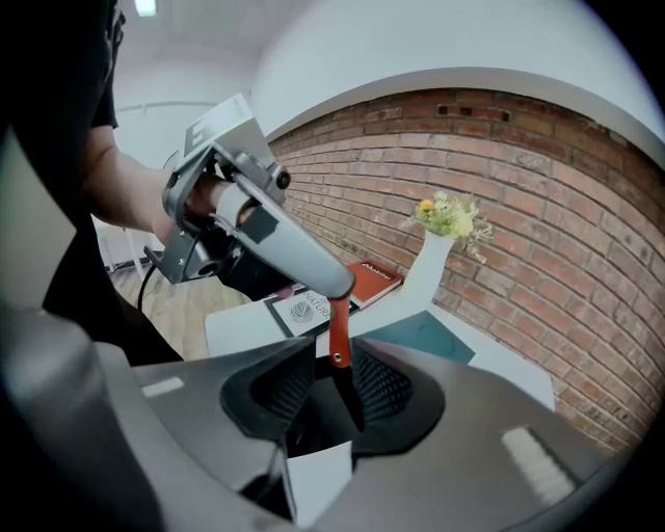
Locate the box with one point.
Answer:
[318, 484]

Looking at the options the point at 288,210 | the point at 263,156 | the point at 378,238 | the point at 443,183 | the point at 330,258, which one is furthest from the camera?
the point at 288,210

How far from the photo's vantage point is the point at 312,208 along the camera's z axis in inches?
36.97

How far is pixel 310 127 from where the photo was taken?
0.806 meters

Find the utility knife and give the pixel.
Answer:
(340, 338)

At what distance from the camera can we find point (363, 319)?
15.33 inches

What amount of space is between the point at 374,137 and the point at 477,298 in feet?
2.273

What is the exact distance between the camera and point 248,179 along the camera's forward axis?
87 millimetres

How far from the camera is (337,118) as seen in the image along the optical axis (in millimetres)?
638

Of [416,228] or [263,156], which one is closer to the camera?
[263,156]

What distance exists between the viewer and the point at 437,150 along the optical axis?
37.9 centimetres

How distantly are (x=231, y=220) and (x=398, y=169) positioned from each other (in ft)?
1.936

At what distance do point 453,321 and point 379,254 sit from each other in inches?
14.45

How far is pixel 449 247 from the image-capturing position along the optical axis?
33.6cm

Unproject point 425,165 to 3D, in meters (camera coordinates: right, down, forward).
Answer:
(0.288, -0.320, 0.424)

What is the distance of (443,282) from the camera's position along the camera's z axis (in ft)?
1.503

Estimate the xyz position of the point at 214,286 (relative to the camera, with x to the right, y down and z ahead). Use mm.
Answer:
(-1348, 247, 1471)

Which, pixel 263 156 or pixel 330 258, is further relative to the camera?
pixel 263 156

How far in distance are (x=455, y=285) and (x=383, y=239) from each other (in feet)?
1.010
